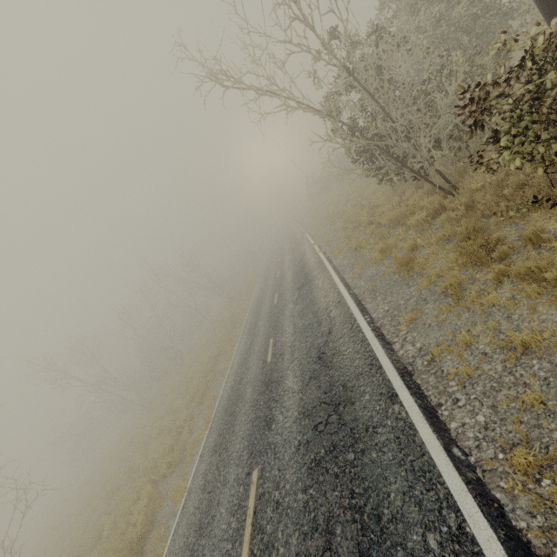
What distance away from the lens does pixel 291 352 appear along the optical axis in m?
8.94

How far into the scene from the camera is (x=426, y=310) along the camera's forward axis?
18.5ft

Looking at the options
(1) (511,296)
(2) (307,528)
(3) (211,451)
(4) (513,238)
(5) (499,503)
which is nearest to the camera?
(5) (499,503)

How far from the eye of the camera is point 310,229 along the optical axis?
87.5 ft

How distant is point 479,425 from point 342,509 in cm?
213

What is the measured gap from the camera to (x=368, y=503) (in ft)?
11.8

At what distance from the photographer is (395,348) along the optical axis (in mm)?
5531

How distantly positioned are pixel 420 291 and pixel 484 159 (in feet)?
9.13

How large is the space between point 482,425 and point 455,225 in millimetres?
5160

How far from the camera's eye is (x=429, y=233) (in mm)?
7664

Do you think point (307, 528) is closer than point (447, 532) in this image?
No

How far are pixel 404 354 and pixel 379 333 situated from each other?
1014mm

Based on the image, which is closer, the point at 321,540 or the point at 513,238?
the point at 321,540

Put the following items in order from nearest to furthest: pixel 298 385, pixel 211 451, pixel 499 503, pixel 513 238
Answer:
pixel 499 503 < pixel 513 238 < pixel 298 385 < pixel 211 451

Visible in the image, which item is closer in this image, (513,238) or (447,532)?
(447,532)

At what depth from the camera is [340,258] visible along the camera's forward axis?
41.3ft

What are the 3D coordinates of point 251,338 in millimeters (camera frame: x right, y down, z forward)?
(-1433, 3161, 14555)

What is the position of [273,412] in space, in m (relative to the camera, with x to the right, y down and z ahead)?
(-0.12, 3.43, 7.14)

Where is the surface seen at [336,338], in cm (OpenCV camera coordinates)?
(153, 158, 738)
